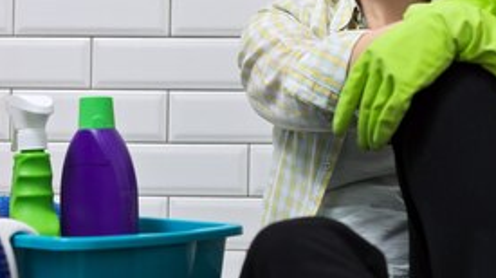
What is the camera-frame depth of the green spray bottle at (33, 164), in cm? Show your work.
Edge pixels: (34, 94), (36, 233)
Real size across the line of sight ≈ 16.8 cm
Apparent size = sqrt((36 - 34)^2 + (233 - 94)^2) = 139 px
Focal length ≈ 980 px
Distance = focal length * real size / apparent size = 980 * 16.8 / 139 = 118.4 cm
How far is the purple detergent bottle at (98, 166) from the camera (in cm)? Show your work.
Edge pixels: (99, 95), (98, 236)
Real size across the line of sight ≈ 16.6 cm
Apparent size = sqrt((99 - 98)^2 + (236 - 95)^2) = 141 px
Distance = focal length * real size / apparent size = 980 * 16.6 / 141 = 115.4 cm
